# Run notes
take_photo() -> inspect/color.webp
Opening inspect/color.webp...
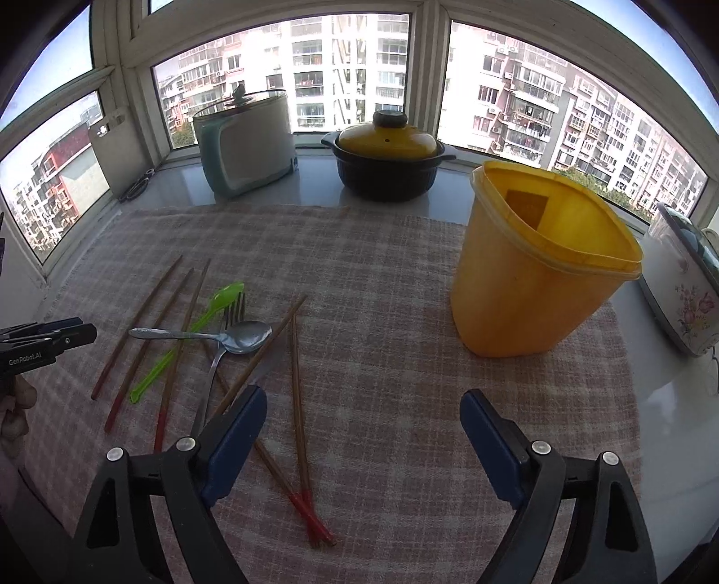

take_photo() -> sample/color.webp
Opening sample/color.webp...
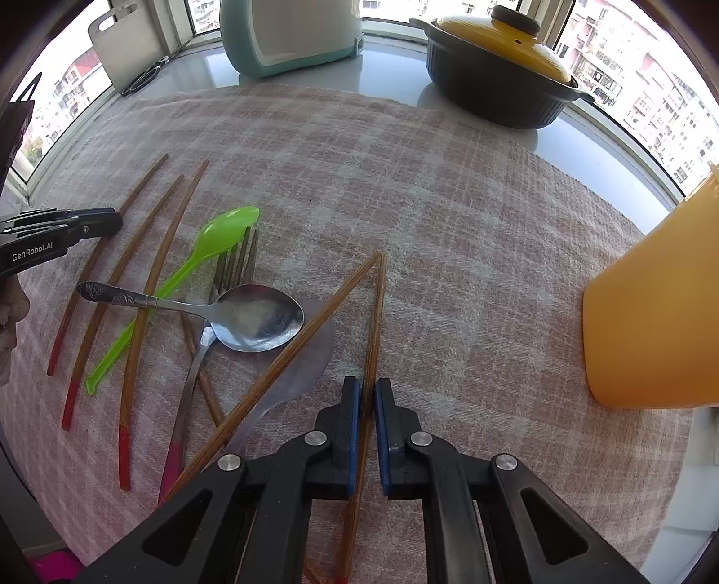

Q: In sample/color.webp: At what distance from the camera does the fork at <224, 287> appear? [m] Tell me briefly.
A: 0.136 metres, roughly.
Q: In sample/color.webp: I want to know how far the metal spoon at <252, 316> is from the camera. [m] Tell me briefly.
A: 0.125 metres.
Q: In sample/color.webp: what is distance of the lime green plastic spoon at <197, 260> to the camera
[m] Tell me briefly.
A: Its depth is about 0.129 metres.
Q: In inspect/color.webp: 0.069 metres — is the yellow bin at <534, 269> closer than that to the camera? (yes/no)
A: No.
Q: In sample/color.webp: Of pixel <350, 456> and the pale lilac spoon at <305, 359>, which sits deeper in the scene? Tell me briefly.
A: I think the pale lilac spoon at <305, 359>.
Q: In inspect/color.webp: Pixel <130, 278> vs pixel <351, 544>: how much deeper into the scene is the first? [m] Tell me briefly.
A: 0.146 metres more distance.
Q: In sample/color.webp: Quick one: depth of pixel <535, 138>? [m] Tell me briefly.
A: It's 0.199 metres away.
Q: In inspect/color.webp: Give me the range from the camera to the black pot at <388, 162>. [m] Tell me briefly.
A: Somewhere near 0.307 metres.
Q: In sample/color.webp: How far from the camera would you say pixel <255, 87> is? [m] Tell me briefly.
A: It's 0.203 metres away.
